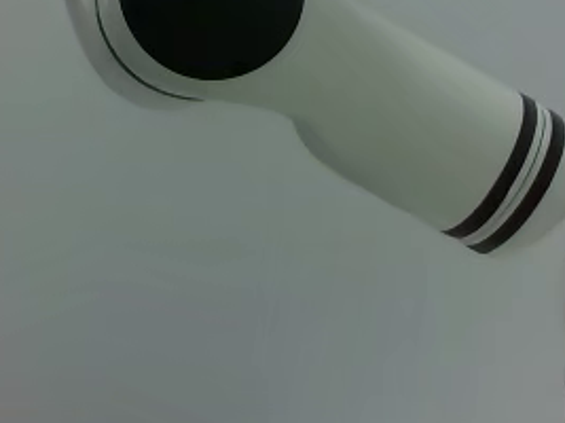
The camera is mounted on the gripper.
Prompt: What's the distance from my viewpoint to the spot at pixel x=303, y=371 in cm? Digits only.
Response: 80.1

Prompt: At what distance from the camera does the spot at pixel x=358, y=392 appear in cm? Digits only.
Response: 80.0

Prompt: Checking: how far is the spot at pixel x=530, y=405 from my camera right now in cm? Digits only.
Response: 79.5

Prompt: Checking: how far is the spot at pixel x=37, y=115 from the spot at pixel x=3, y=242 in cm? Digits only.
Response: 8.3

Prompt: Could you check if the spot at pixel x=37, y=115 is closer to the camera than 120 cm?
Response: yes

